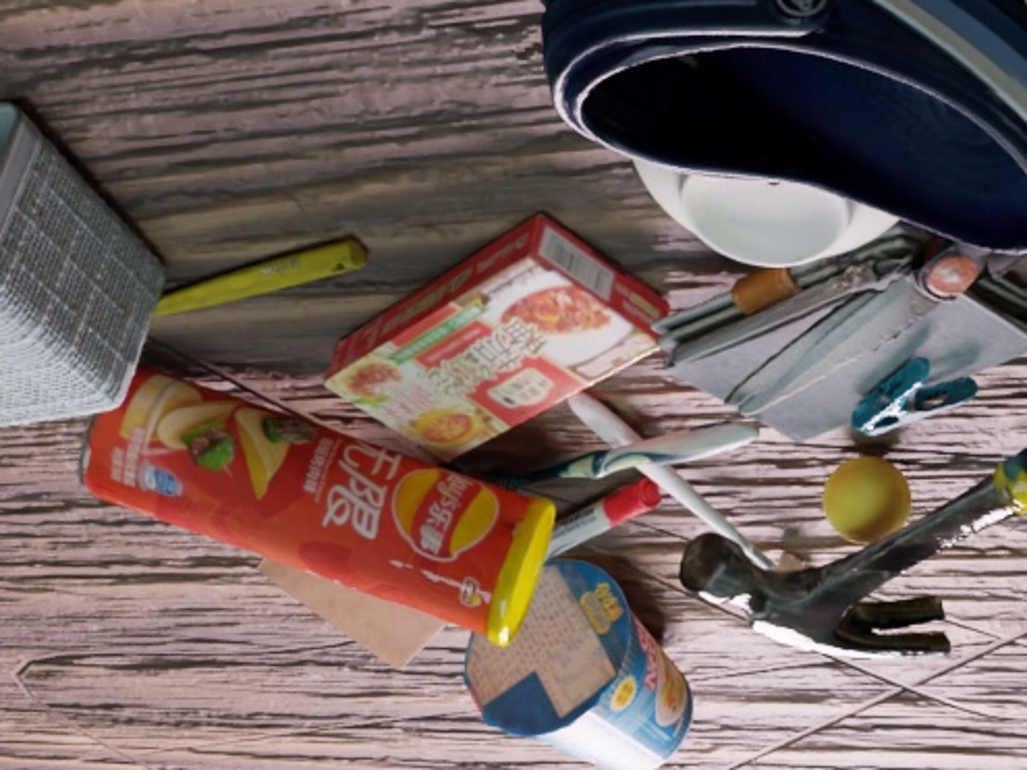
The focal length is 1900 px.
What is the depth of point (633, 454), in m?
0.88
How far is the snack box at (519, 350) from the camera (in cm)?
83.2
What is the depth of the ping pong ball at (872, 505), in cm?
86.4
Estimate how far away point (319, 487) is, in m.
0.86
